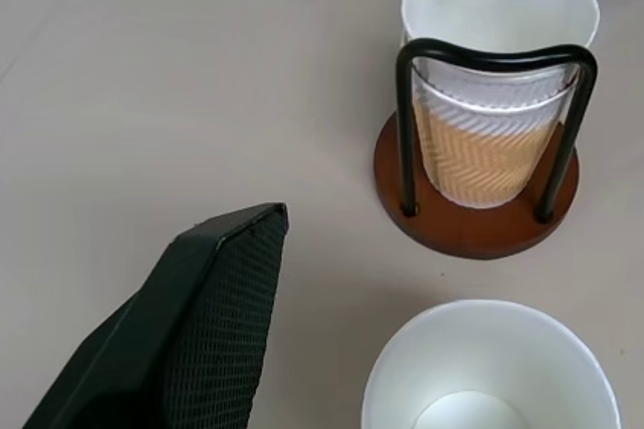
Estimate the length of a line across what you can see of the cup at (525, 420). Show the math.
Actual span: about 7.6 cm
Edges: (363, 420), (620, 420)
Apparent span = 620 - 363 = 257 px
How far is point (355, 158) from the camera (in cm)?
32.0
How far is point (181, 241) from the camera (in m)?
0.08
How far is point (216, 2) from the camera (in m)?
0.38
